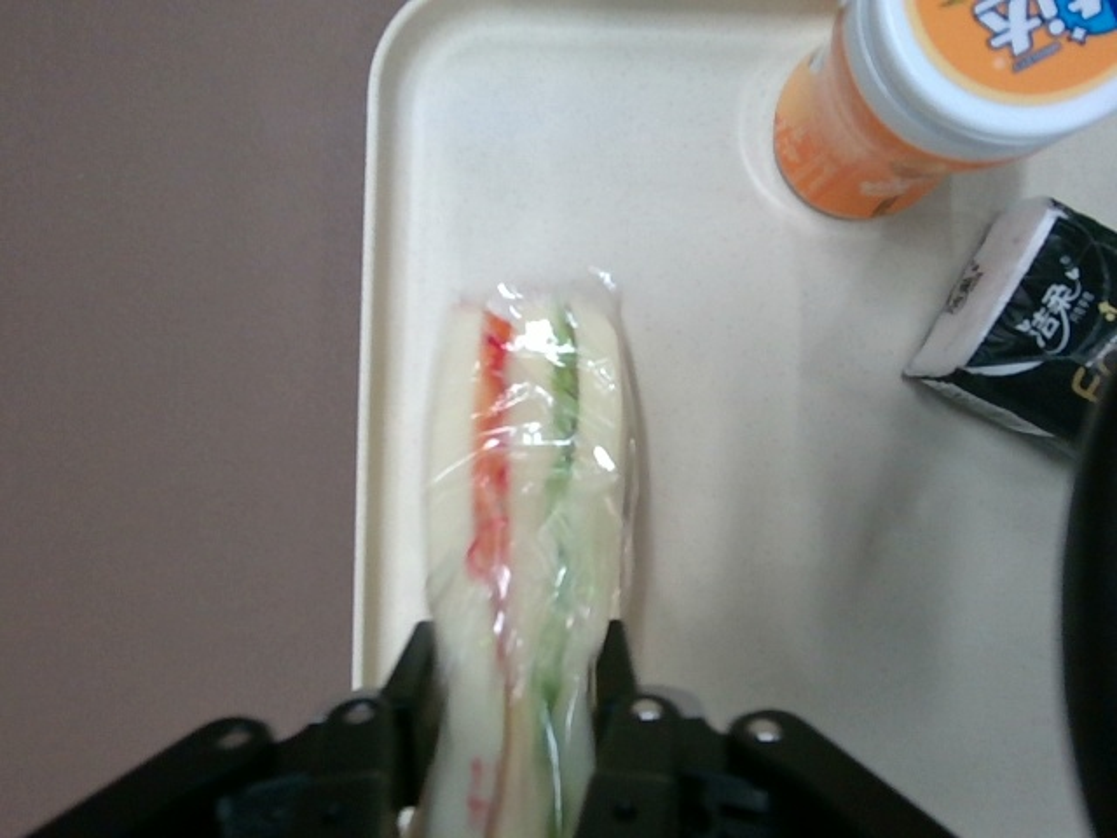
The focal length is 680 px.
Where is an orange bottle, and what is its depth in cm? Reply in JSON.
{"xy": [917, 98], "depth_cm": 11.7}
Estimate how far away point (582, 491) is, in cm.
15.3
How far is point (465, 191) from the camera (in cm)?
20.1
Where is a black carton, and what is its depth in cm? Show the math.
Pixel: (1028, 323)
Edge pixels: (984, 416), (1085, 215)
Span in pixels = sqrt((1085 - 984)^2 + (416 - 215)^2) = 225 px
Real span: about 5.5 cm
Depth = focal length * real span / span in pixels = 680 * 5.5 / 225 = 16.6 cm
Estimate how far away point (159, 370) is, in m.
0.214
